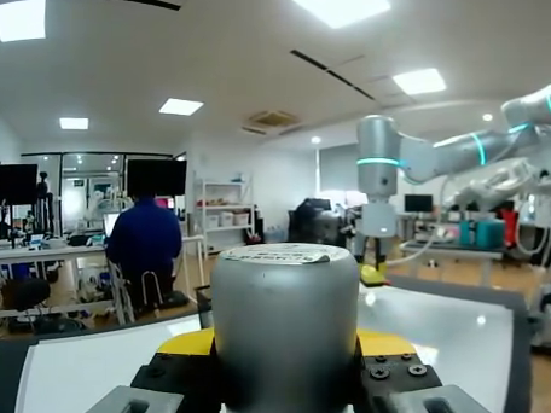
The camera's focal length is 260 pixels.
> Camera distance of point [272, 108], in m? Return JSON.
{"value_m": 4.0}
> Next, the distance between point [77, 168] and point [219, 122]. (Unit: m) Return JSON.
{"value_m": 3.5}
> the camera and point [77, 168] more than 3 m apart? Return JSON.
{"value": true}
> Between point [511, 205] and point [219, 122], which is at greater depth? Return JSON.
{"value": "point [219, 122]"}
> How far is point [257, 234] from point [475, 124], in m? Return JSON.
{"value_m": 5.0}
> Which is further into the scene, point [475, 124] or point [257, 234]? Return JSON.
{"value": "point [257, 234]"}
